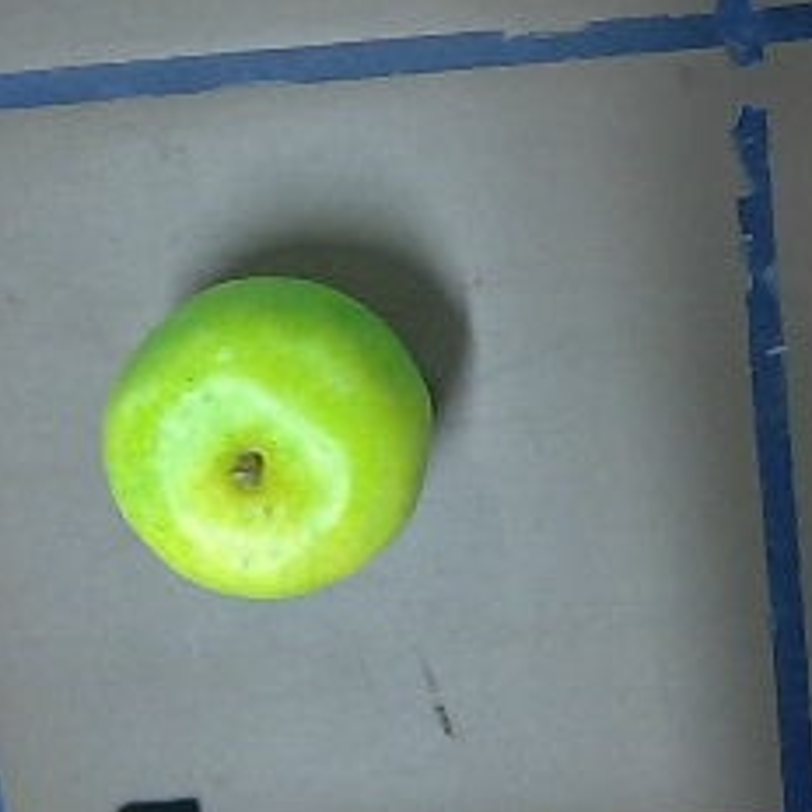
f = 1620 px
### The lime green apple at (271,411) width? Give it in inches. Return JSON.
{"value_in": 3.1}

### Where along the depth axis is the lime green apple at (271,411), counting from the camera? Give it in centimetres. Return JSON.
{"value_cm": 39.3}

